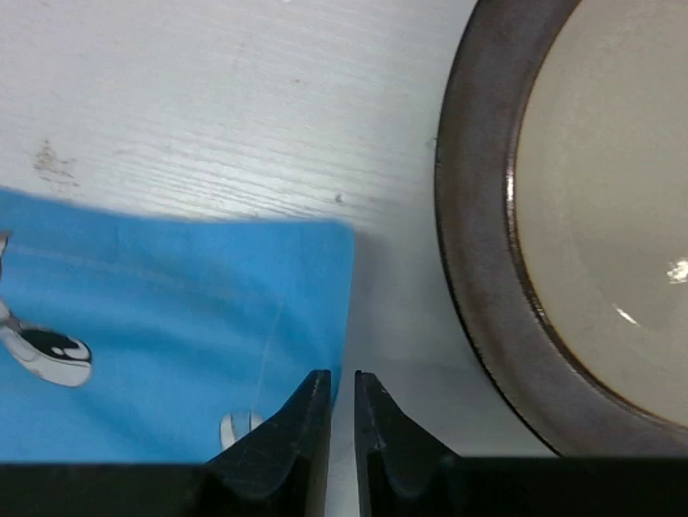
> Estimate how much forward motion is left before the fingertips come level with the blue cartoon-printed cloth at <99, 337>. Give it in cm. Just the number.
3.4
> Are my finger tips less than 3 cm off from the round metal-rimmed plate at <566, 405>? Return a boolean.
false
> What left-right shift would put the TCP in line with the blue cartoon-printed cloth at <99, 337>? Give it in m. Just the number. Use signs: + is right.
-0.090
